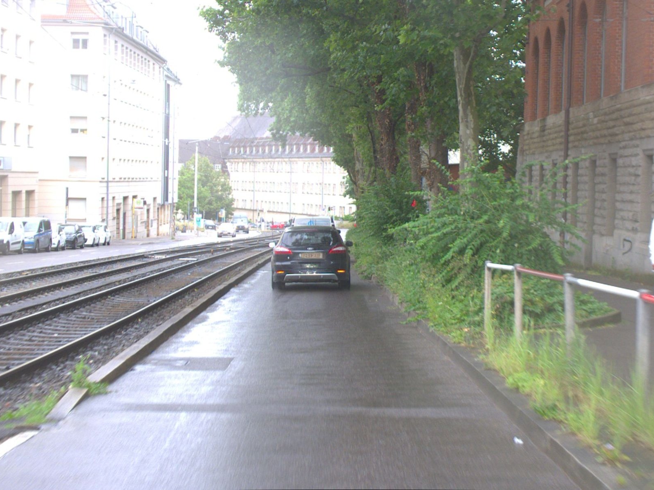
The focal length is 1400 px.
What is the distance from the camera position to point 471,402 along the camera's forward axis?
40.4 ft

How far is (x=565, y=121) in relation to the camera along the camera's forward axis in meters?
42.9

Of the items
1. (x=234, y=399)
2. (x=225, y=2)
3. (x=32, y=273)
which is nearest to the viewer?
(x=234, y=399)

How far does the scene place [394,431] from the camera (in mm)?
10593

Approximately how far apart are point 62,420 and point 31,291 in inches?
740

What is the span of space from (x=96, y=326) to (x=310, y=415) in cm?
1090

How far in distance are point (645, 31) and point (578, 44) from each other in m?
9.64

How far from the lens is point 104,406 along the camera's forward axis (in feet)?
38.6

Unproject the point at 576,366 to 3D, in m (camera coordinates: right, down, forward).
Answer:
(2.01, 0.97, 11.24)

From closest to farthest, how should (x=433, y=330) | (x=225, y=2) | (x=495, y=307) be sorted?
(x=495, y=307)
(x=433, y=330)
(x=225, y=2)

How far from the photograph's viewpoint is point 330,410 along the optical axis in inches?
454

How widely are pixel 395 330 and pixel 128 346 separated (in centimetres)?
398

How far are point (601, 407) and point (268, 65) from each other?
147 ft

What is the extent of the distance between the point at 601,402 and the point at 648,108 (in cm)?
2264

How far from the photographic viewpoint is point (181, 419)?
10.9m

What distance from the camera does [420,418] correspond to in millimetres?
11185

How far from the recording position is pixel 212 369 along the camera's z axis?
14.6 meters

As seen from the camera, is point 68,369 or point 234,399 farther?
point 68,369

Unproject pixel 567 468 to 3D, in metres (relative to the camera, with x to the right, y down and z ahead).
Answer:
(1.53, 1.41, 8.86)

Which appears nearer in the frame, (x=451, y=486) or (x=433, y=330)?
(x=451, y=486)

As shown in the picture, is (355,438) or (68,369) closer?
(355,438)

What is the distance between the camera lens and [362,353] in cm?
1626

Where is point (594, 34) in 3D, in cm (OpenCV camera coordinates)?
(755, -589, 3937)
